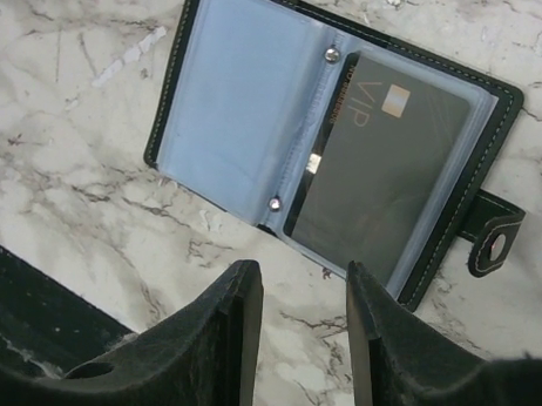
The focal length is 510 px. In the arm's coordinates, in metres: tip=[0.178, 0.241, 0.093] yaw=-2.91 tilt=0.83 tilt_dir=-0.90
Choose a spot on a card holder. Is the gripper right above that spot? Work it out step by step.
Card holder: pixel (223, 99)
Going straight down, the gripper lands at: (379, 231)
Offset right in the image ~ -0.074 m
Offset up in the image ~ 0.056 m
Image right, in the arm's axes = (cos(yaw), sin(yaw)) = (cos(-2.91), sin(-2.91)) = (-0.973, -0.230)
Image up, in the arm's axes = (-sin(yaw), cos(yaw)) = (0.230, -0.973)
Move = offset right * image right + offset up * image up = -0.074 * (-0.973, -0.230) + 0.056 * (0.230, -0.973) = (0.085, -0.037) m
Target = tip + move = (0.178, 0.241) + (0.085, -0.037) = (0.263, 0.204) m
Length of the move = sqrt(0.085**2 + (-0.037)**2) = 0.093 m
Lined up (within 0.02 m)? 0.093 >= 0.02, so no
